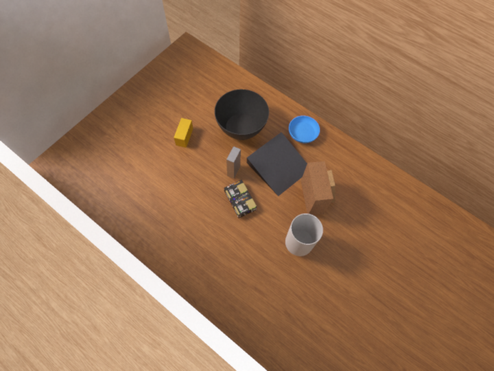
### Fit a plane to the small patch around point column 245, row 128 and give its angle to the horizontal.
0°

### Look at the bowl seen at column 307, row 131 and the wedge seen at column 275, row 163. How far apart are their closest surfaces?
2cm

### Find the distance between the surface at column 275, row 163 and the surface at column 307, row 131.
16cm

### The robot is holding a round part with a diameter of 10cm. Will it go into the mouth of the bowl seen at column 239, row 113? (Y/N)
Y

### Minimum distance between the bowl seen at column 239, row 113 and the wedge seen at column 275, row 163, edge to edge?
4cm

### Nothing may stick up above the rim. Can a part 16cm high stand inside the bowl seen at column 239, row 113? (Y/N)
N

